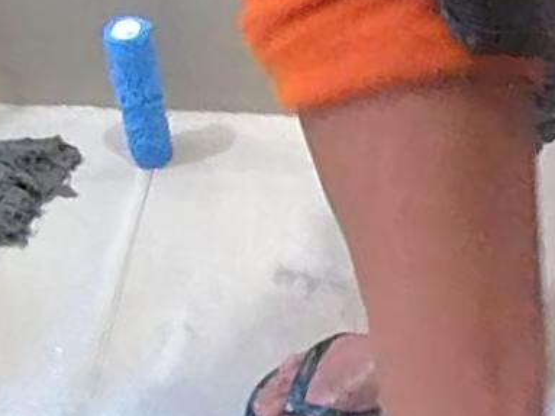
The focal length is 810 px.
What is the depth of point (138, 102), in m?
1.039
